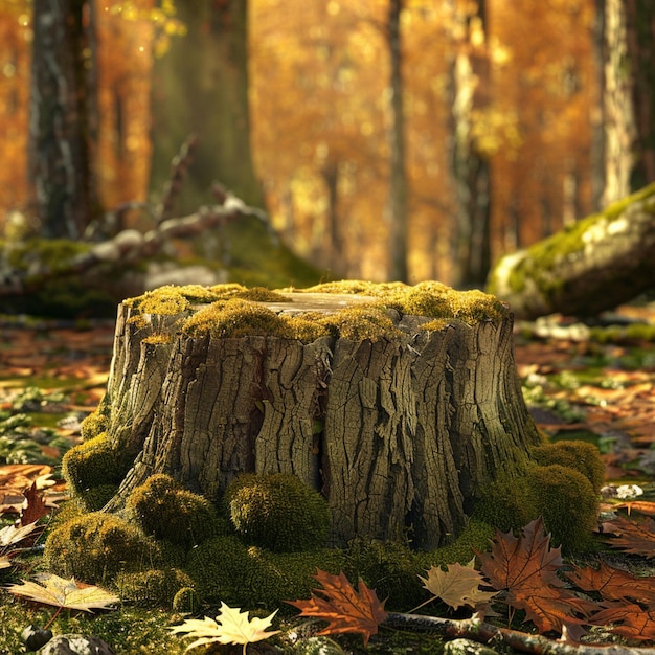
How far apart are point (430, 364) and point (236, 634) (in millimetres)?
1233

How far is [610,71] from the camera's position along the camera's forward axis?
31.4 feet

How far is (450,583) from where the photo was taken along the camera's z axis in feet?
8.04

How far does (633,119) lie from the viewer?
9.31 metres

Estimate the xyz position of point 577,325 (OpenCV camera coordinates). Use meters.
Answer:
(2.60, -0.02, 7.91)

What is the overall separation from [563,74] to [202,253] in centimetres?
1953

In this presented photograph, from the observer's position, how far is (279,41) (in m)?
28.3

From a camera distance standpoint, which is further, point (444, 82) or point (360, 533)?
point (444, 82)

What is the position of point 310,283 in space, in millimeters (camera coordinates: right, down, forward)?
(-209, -538, 9164)

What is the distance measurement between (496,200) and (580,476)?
24.1 metres

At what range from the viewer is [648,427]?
4.68 metres

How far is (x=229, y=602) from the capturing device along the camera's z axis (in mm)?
2471

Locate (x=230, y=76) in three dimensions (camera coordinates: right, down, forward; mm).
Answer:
(-1338, -3465, 10484)

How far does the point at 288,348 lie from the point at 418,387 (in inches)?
20.9

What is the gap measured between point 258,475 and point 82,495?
81cm

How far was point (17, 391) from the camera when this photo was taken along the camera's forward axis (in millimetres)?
5324

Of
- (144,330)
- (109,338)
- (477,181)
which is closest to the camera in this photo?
(144,330)

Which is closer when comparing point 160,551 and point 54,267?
point 160,551

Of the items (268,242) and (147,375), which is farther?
(268,242)

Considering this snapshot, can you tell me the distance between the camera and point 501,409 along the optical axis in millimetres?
3168

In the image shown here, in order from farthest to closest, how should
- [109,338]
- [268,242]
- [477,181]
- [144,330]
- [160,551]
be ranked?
1. [477,181]
2. [268,242]
3. [109,338]
4. [144,330]
5. [160,551]

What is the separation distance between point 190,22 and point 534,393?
751cm

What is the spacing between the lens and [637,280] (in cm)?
718
